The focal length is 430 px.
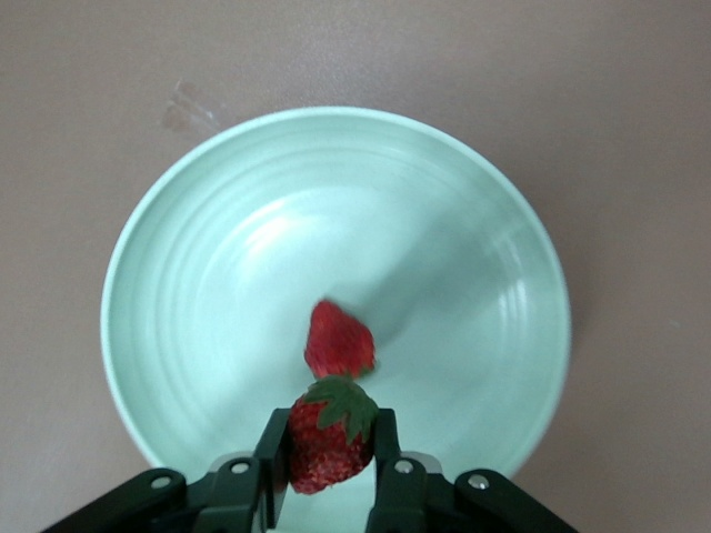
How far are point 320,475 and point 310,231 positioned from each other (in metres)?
0.100

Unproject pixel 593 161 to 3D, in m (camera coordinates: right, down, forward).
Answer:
(0.104, -0.049, 0.190)

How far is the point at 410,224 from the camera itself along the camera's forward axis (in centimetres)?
19.1

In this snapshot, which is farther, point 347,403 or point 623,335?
point 623,335

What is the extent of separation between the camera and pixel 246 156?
0.174 m

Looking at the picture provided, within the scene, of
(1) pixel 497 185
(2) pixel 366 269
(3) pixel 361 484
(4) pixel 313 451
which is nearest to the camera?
(4) pixel 313 451

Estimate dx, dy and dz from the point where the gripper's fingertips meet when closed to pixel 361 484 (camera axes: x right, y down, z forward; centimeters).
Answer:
(1.2, 4.6, 5.4)

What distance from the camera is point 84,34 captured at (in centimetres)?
17.8

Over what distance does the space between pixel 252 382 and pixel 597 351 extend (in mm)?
168

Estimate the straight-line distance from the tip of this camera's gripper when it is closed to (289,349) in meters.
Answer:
0.051

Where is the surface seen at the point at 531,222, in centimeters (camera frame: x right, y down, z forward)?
(7.1, -2.0, 17.7)

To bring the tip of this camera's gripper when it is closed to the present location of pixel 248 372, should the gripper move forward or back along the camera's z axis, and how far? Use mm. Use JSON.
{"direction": "forward", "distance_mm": 40}

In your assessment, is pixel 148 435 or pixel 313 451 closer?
pixel 313 451

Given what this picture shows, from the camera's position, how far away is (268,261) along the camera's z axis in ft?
0.636

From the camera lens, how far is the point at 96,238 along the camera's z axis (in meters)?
0.196

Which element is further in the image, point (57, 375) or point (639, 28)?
point (57, 375)

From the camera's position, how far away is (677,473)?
8.83 inches

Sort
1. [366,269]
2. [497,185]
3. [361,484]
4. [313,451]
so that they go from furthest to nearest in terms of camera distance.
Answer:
[361,484], [366,269], [497,185], [313,451]

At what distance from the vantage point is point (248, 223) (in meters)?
0.189

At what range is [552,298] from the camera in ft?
0.611

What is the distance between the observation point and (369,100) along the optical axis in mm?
184

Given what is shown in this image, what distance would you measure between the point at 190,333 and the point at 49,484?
0.402ft

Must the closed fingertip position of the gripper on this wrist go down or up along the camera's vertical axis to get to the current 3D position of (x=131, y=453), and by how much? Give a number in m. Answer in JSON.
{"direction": "down", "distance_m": 0.032}

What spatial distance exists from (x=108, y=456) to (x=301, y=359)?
0.117 metres

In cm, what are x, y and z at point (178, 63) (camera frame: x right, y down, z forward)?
(-7.6, -8.8, 18.0)

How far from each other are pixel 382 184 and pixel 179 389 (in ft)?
0.426

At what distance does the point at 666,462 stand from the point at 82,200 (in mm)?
315
